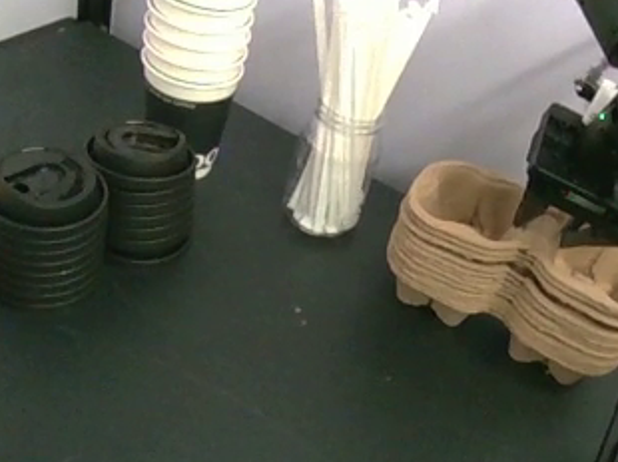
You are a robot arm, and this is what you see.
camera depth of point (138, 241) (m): 0.628
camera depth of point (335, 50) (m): 0.625
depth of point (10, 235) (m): 0.538
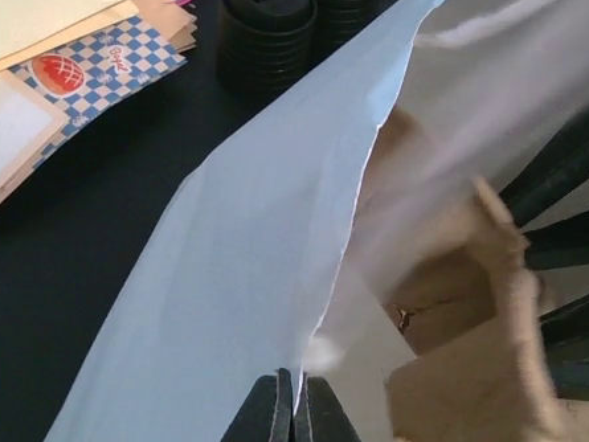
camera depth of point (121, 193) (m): 0.435
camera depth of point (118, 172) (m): 0.445
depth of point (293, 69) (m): 0.495
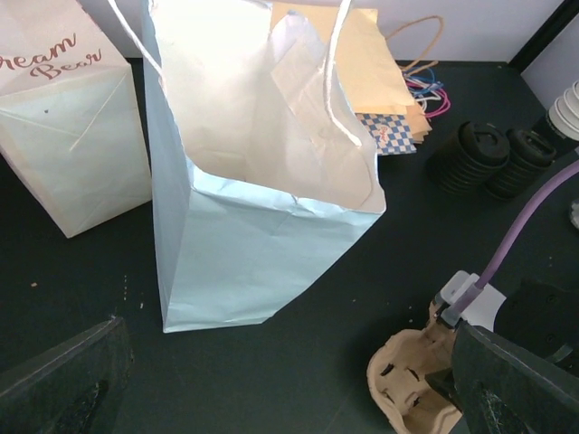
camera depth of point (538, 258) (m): 0.556
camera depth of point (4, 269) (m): 0.389
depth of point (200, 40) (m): 0.312
